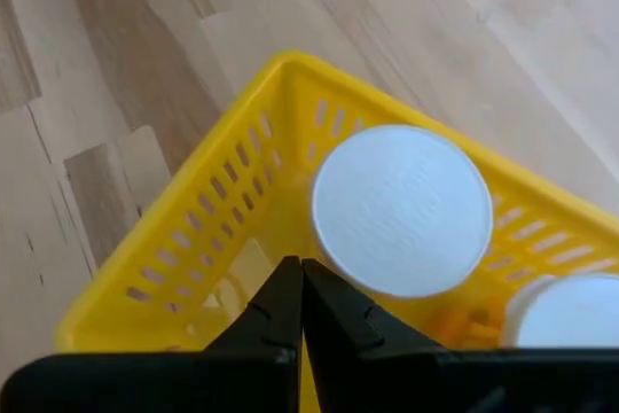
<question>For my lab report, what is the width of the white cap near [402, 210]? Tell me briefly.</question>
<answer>The white cap near [402, 210] measures 4.2 cm across.</answer>
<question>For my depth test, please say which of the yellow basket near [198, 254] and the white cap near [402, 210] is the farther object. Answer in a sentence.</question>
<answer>Of the yellow basket near [198, 254] and the white cap near [402, 210], the more distant from the viewpoint is the yellow basket.</answer>
